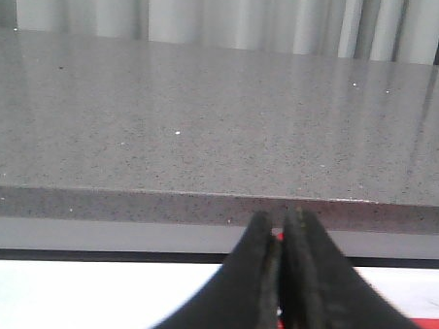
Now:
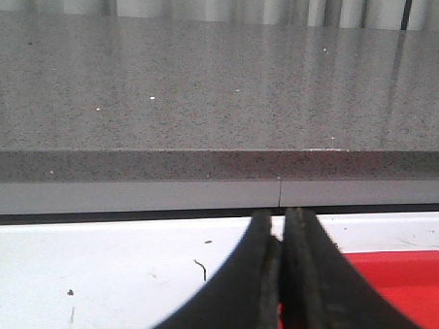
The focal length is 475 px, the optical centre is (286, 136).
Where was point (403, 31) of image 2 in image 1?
[436, 66]
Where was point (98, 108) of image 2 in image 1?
[123, 142]
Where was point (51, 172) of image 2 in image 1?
[71, 210]
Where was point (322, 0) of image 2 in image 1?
[354, 32]
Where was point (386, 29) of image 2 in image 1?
[418, 63]
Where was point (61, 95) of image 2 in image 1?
[87, 126]
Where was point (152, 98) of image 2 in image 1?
[178, 133]
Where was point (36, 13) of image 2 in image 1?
[70, 34]
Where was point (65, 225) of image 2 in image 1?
[81, 264]
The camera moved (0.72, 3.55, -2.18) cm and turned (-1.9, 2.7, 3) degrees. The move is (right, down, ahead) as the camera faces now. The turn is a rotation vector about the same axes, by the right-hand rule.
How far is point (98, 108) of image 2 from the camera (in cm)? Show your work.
In image 1: (123, 142)
Lens distortion: small
With the camera's turn undone = (123, 142) rotated by (1.9, -2.7, -3) degrees = (98, 135)
Shift in y = 135 - 108 = 27 px
Pixels from centre = 135 - 136 = -1 px
Depth = (focal length * move down - pixels from centre * move ahead) / shift = (475 * 3.55 - (-1) * (-2.18)) / 27 = (1686.25 - 2.18) / 27 = 1684.07 / 27 = 62.4 cm
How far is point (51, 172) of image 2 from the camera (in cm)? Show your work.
In image 1: (71, 210)
Lens distortion: small
With the camera's turn undone = (71, 210) rotated by (1.9, -2.7, -3) degrees = (48, 207)
Shift in y = 207 - 172 = 35 px
Pixels from centre = 207 - 136 = 71 px
Depth = (focal length * move down - pixels from centre * move ahead) / shift = (475 * 3.55 - 71 * (-2.18)) / 35 = (1686.25 - (-154.78)) / 35 = 1841.03 / 35 = 52.6 cm
